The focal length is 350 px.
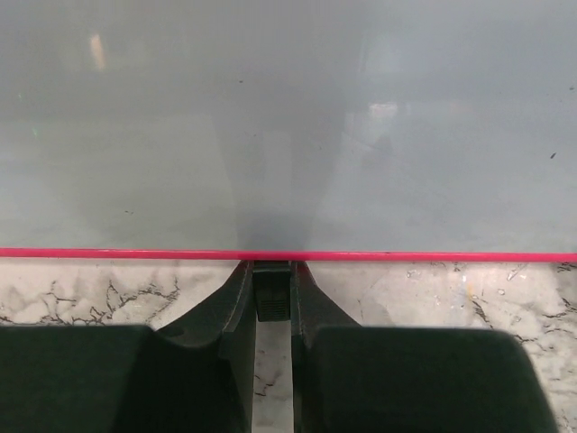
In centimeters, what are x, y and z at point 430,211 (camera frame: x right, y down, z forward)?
(6.2, -0.4, 15.8)

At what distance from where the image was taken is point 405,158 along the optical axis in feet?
0.523

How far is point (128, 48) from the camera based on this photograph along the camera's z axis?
0.160 m

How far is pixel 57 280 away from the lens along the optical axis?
0.495ft

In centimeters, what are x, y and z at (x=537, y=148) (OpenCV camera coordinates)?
(11.3, -3.3, 16.1)

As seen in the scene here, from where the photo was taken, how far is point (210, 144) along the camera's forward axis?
0.518 feet

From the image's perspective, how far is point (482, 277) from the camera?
153 mm

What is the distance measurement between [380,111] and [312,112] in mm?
31

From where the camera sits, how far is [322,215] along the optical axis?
15.7cm

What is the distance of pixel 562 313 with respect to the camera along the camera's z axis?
0.498 feet

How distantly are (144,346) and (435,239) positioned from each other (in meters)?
0.143

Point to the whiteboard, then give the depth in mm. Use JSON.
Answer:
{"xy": [288, 125], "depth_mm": 159}

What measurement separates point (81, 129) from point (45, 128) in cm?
1.6

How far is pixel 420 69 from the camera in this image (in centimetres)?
16.0

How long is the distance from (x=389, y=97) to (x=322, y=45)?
0.038m
